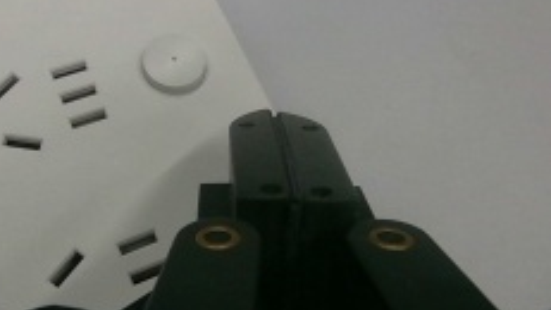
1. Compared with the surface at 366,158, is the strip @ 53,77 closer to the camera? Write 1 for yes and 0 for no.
1
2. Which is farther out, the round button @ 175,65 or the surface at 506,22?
Looks like the surface at 506,22.
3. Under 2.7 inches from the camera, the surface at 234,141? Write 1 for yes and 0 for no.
0
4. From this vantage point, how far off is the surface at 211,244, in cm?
Roughly 7.4 centimeters from the viewpoint.
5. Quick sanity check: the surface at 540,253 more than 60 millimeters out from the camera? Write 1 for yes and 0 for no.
1
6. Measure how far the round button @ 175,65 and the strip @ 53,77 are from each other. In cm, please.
I get 2.7 centimeters.
